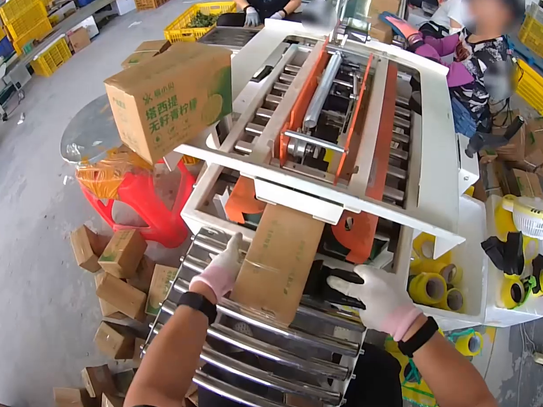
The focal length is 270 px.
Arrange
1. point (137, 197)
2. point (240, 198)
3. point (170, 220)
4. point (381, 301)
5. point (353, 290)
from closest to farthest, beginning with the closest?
1. point (381, 301)
2. point (353, 290)
3. point (240, 198)
4. point (137, 197)
5. point (170, 220)

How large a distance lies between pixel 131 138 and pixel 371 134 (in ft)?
1.326

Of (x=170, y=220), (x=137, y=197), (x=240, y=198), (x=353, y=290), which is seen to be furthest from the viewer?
(x=170, y=220)

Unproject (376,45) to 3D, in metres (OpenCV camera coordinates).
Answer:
(0.285, -0.434, 0.610)

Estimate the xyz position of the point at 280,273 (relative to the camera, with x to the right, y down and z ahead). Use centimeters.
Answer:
(1.4, 10.5, 40.1)

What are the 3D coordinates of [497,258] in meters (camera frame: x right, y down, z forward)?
(0.845, 0.205, 0.737)

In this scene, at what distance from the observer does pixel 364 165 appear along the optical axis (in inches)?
16.65

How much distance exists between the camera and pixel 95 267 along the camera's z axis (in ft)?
3.401

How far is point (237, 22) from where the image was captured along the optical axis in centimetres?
154.6

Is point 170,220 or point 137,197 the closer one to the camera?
point 137,197

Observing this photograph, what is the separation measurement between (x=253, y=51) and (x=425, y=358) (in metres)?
0.744

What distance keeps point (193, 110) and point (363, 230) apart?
0.368m

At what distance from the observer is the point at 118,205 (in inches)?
46.40

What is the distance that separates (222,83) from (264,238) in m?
0.263

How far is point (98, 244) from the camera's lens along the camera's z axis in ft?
3.554

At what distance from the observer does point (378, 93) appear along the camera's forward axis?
517 mm

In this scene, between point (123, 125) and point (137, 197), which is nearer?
point (123, 125)

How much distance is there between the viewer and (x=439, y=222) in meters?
0.368

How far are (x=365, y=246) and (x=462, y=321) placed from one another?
59.7 cm

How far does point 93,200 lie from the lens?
91.8 cm

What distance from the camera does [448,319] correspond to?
2.270ft

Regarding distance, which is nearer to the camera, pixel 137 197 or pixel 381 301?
pixel 381 301

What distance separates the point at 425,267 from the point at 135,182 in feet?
3.800
